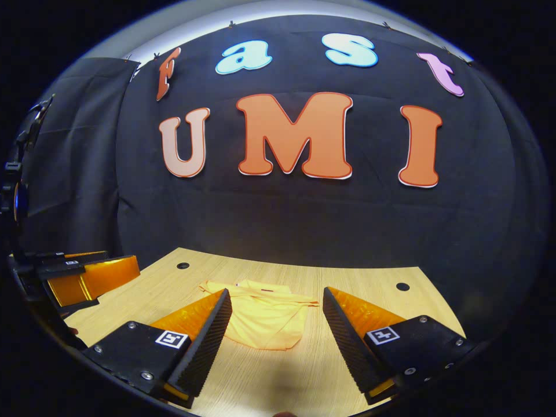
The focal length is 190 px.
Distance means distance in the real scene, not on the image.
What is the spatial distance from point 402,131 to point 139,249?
46.28 inches

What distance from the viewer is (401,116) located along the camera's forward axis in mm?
408

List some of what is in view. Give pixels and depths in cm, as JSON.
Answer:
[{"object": "black cloth wall", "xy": [304, 220], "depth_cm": 60.3}]

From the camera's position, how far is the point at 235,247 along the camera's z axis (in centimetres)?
70.6

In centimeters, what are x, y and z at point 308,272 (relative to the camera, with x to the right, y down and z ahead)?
(10.9, 25.5, 61.4)

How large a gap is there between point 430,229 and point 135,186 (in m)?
1.200

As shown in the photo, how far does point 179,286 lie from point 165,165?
554 mm

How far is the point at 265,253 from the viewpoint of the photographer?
0.685 meters

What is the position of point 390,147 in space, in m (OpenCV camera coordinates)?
(0.337, -0.208, 0.452)

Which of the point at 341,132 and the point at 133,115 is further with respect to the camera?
the point at 133,115

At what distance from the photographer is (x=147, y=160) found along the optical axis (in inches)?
25.01

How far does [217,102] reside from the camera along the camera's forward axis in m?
0.529

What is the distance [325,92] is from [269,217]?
504 mm

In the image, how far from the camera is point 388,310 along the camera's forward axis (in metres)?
0.364

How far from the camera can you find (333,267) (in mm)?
643

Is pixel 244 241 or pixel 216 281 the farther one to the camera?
pixel 244 241

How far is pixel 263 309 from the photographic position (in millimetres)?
397
